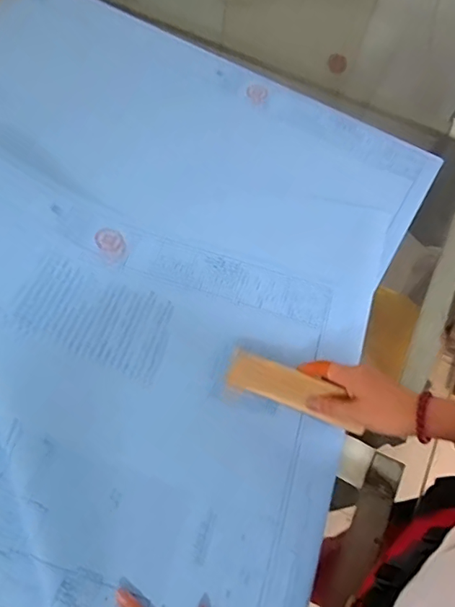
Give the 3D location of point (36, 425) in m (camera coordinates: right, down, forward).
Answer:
(-0.214, 0.137, 0.511)

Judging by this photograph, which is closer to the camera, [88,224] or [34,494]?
[34,494]

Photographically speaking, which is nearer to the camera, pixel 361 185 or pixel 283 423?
pixel 283 423

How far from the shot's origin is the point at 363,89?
1.857m

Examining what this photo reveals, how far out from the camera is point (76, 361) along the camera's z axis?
22.03 inches

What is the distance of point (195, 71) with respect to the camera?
901 mm

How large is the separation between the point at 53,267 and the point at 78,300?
57 mm

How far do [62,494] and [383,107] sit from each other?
6.076 ft

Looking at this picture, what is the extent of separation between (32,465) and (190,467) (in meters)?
0.172

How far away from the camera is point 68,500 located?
488 millimetres

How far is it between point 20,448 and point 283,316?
36.4 cm

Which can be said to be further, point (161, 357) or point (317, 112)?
point (317, 112)

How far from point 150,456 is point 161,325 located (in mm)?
170

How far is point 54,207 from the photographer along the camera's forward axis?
64.9 cm

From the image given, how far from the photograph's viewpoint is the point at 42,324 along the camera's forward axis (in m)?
0.571

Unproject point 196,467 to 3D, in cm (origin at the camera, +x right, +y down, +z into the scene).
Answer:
(-3.6, 18.9, 53.3)

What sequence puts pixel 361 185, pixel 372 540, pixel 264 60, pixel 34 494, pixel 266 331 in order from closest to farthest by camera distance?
1. pixel 34 494
2. pixel 372 540
3. pixel 266 331
4. pixel 361 185
5. pixel 264 60

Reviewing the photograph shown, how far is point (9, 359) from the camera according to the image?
1.755 feet

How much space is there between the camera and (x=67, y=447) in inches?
20.14

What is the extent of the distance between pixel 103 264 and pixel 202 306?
149 mm

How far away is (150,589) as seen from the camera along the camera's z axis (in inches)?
18.55

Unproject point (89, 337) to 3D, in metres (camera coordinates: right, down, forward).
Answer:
(-0.175, 0.042, 0.581)

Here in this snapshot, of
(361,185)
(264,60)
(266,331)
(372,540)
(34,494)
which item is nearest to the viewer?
(34,494)
